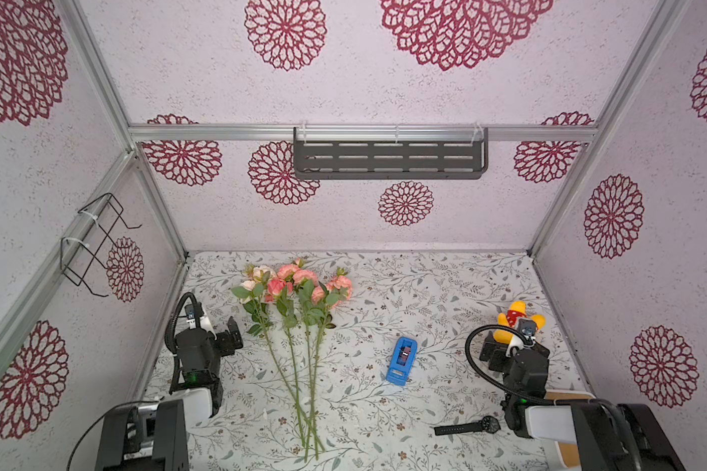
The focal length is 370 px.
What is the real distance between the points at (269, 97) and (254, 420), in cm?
77.3
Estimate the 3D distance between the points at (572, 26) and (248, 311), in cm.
100.2
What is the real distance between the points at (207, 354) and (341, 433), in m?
0.363
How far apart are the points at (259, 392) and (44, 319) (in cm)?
46.6
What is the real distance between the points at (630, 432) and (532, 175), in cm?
78.2
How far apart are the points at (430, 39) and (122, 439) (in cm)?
92.5
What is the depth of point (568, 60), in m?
0.839
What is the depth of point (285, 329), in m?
1.019
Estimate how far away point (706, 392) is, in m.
0.700
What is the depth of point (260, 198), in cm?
111.8
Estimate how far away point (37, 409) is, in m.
0.694
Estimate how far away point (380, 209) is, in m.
1.165
